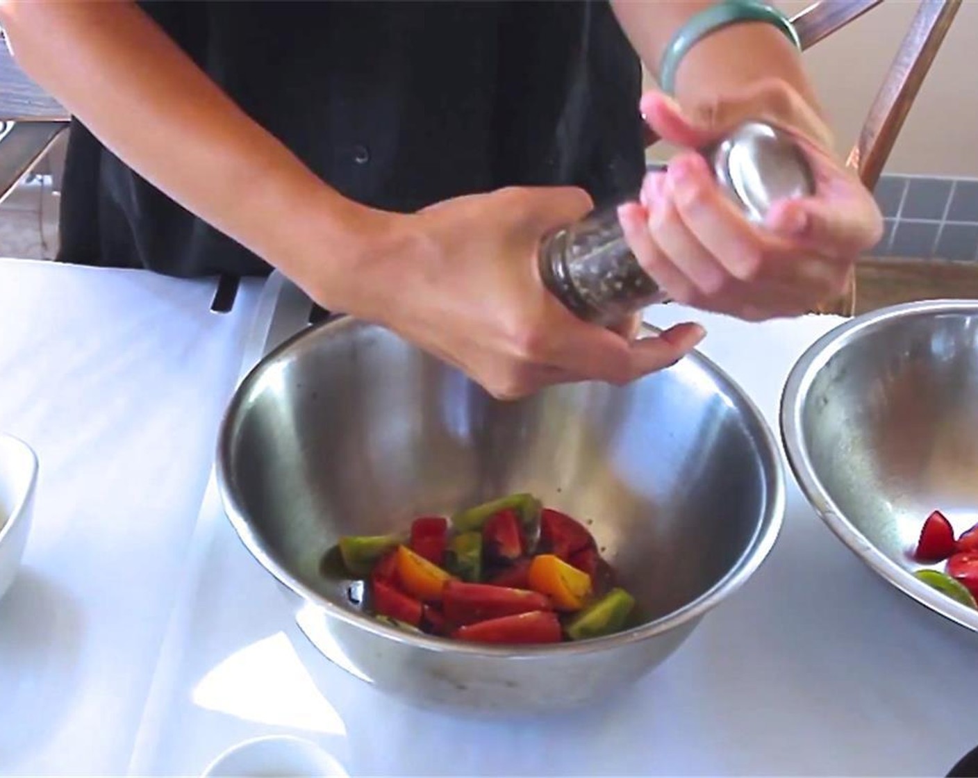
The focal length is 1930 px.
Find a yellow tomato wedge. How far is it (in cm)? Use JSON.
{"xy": [560, 582], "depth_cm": 92.1}
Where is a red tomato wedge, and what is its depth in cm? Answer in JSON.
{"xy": [515, 629], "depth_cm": 88.1}
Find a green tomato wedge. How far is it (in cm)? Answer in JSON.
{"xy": [495, 507], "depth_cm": 98.7}
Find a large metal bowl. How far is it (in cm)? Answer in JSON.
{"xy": [475, 449], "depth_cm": 103.8}
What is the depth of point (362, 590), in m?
0.954
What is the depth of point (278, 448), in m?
0.972
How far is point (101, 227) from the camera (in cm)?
117.3
